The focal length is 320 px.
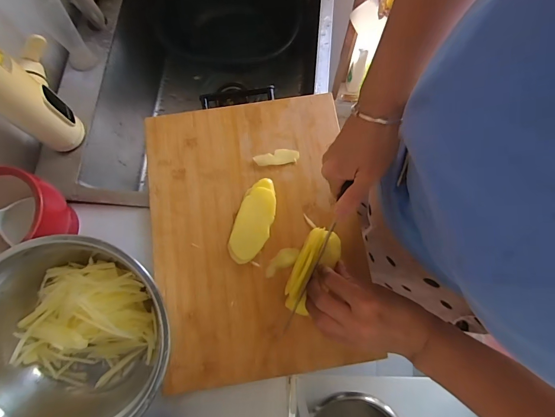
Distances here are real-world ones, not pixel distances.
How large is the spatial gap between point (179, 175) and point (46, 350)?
293mm

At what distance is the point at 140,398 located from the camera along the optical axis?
0.375 m

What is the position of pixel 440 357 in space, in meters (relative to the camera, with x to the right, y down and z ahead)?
(0.170, 0.155, 0.334)

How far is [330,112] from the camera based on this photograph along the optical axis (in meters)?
0.505

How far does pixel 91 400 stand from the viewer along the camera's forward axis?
421mm

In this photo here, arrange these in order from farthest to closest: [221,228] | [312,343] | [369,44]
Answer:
[369,44] > [221,228] > [312,343]

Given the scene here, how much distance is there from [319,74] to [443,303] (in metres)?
0.397

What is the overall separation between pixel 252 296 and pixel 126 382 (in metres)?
0.211

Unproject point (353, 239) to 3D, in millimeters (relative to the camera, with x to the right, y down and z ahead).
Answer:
(106, 43, 448)

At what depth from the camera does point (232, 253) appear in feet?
1.466

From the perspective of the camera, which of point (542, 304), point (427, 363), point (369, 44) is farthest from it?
point (369, 44)

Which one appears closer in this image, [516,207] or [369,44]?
[516,207]

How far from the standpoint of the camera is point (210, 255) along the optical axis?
0.453 meters

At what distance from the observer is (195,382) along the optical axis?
413mm

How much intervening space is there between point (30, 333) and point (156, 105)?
1.696ft

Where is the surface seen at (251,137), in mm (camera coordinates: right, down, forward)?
(-40, -108, 490)

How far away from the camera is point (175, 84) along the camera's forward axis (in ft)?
2.489

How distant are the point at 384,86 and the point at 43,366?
54.9 centimetres

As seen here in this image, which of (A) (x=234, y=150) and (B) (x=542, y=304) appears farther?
(A) (x=234, y=150)

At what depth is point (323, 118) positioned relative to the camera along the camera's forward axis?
502 millimetres

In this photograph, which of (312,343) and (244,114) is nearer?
(312,343)

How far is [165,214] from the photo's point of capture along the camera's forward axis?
0.470 m

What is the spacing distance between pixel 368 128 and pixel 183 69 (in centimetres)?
59.7
